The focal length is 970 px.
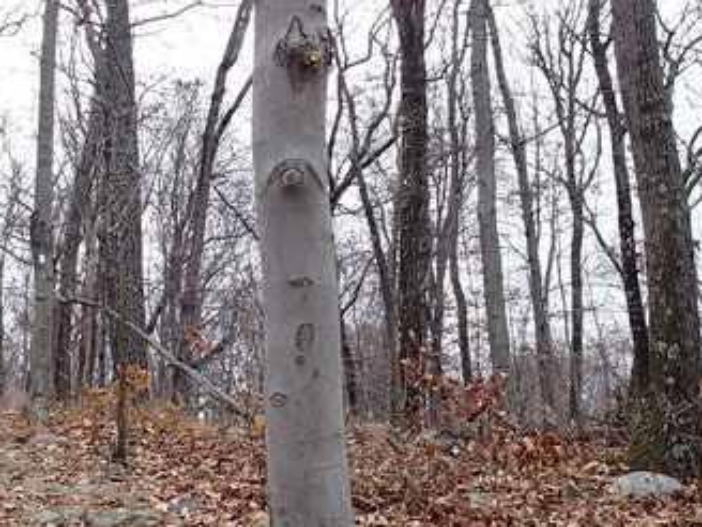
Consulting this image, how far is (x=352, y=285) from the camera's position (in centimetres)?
2283

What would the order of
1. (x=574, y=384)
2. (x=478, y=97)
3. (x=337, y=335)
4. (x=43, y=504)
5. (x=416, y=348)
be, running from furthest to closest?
(x=574, y=384)
(x=478, y=97)
(x=416, y=348)
(x=43, y=504)
(x=337, y=335)

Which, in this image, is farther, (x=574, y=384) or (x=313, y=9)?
(x=574, y=384)

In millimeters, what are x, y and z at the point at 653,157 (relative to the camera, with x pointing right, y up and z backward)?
(2352, 841, -7694)

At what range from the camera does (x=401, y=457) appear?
291 inches

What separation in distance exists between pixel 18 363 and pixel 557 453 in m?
31.1

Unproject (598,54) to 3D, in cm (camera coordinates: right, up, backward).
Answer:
(366, 312, -1449)

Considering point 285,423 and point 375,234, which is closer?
point 285,423

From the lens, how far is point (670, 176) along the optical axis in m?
7.65

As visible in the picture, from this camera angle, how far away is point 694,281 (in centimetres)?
763

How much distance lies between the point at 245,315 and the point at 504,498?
20.8 m

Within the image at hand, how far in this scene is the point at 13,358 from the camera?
35144mm

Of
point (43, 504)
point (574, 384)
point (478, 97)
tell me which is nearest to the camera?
point (43, 504)

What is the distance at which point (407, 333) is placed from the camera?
949 cm

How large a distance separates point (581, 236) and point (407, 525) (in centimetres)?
1504

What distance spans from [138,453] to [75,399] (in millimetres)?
4941

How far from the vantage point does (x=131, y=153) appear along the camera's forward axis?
944 cm

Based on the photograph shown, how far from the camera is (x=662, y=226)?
7537mm

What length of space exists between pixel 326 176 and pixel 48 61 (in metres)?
10.5

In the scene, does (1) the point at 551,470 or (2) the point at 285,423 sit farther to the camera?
(1) the point at 551,470

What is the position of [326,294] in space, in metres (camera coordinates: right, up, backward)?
(-0.06, -0.07, -2.17)

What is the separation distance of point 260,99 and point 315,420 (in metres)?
0.73

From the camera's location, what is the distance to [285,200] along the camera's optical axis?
2176 mm
